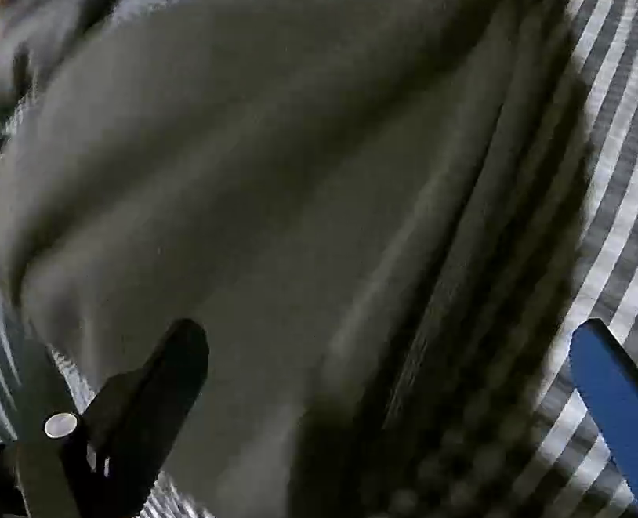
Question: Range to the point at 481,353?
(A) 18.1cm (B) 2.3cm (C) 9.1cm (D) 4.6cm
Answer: (A)

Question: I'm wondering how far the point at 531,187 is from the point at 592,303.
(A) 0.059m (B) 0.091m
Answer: (A)

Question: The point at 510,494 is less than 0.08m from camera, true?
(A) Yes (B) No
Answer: (B)

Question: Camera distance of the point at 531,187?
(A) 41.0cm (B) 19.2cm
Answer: (B)

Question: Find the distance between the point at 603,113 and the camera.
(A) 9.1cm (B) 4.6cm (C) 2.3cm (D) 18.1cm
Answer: (D)

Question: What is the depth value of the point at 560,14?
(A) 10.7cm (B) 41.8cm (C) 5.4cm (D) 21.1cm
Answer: (D)

